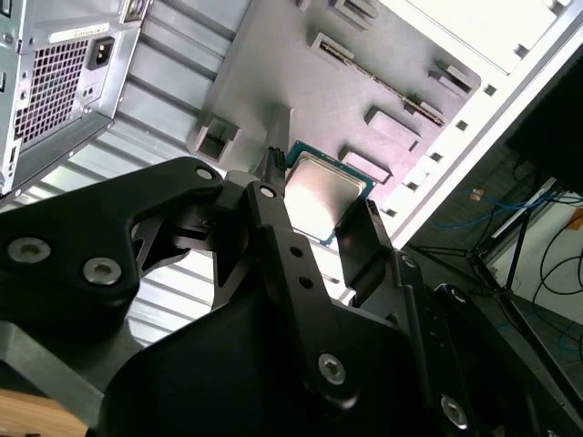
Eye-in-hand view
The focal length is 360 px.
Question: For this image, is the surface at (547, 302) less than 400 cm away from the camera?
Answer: yes

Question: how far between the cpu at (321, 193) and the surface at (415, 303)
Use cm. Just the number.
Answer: 6.3

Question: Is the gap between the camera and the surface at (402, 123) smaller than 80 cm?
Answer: yes

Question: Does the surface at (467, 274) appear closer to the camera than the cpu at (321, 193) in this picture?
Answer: no

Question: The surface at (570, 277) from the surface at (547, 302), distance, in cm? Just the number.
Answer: 14.6

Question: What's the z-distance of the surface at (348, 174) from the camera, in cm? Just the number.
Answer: 14.2

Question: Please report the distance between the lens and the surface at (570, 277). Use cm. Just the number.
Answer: 140.8

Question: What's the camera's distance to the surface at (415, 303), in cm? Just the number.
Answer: 9.6

